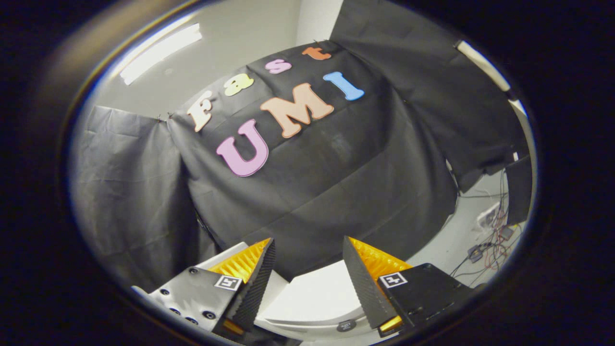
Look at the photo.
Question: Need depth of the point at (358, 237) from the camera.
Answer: 74.6 centimetres

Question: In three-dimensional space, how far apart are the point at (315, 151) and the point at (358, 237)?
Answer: 56.1 centimetres

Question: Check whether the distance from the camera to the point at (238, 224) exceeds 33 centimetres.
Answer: yes

